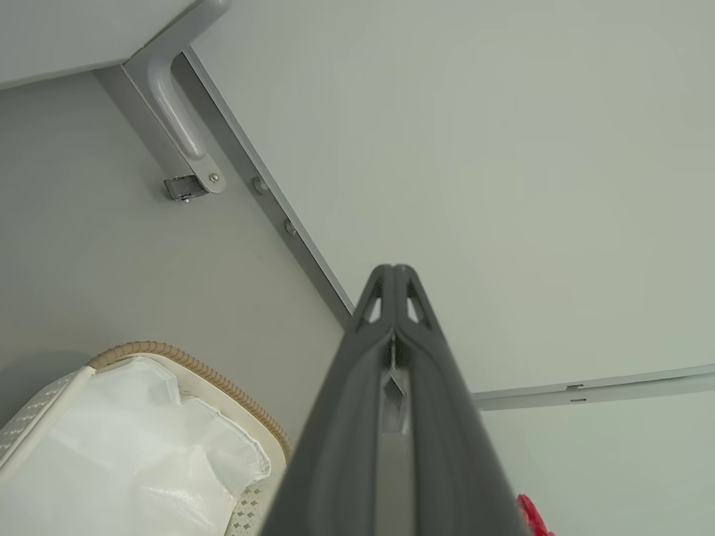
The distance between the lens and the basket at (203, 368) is 0.397 m.
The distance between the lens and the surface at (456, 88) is 0.504 m.
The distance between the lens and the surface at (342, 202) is 0.671 m.
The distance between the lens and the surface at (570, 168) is 0.523 m.
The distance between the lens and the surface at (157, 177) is 0.573 m.
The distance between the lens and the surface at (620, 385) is 0.766 m.
